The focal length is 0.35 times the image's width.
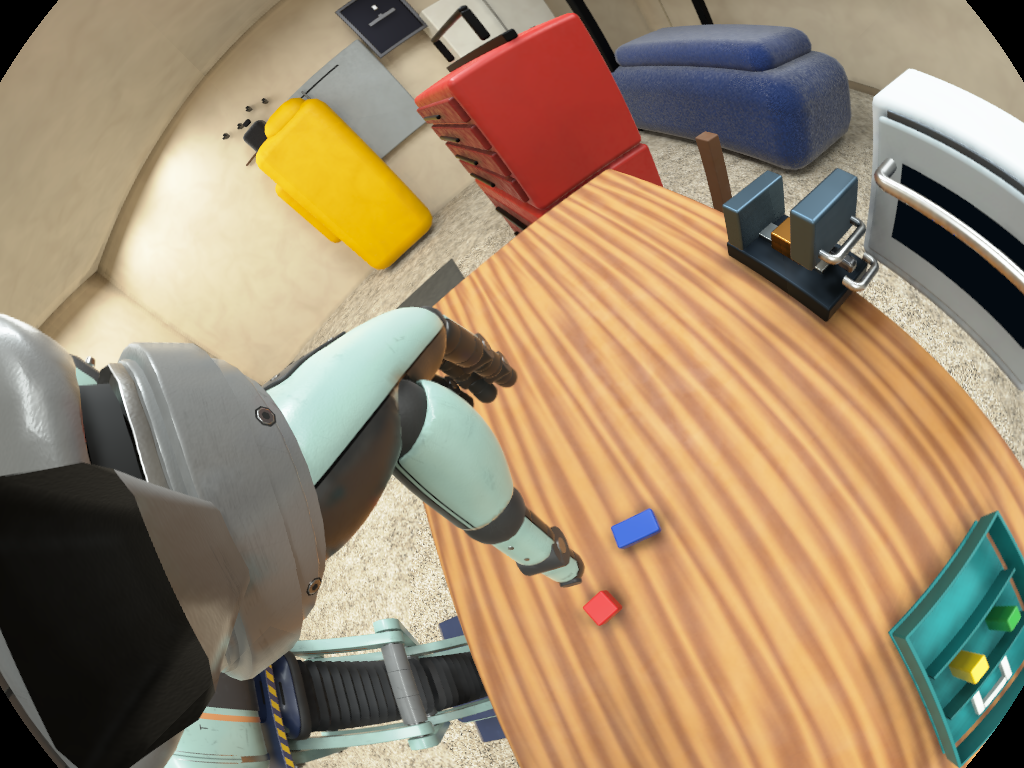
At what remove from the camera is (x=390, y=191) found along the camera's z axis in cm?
289.0

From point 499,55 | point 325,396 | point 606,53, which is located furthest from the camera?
point 606,53

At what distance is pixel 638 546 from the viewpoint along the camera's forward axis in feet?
1.15

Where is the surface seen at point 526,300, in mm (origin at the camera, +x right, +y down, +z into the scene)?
(27, -155, 653)

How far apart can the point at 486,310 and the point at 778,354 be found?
52.8 cm

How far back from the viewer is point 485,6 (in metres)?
1.96

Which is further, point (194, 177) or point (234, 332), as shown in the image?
point (234, 332)

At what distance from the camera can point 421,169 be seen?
10.746ft

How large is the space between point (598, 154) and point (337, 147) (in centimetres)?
255.3

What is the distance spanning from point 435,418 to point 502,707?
1.491 ft

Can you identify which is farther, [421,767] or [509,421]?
[421,767]

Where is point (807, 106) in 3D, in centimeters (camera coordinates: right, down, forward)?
(147.4, -138.4, 95.1)

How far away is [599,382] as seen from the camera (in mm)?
483

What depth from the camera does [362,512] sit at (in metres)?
0.07

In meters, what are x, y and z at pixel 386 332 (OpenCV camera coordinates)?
(-0.036, -0.015, 0.097)

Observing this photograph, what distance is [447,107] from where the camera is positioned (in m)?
0.97

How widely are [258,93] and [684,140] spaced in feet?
12.67

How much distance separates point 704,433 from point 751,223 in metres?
0.30

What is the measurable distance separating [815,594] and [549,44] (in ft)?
4.83

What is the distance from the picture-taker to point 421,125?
9.394 feet

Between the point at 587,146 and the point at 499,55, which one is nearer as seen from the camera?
the point at 499,55

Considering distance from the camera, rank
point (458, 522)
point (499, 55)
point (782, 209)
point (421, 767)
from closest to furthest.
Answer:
point (458, 522) → point (782, 209) → point (499, 55) → point (421, 767)

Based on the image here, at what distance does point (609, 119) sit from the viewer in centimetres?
106.2
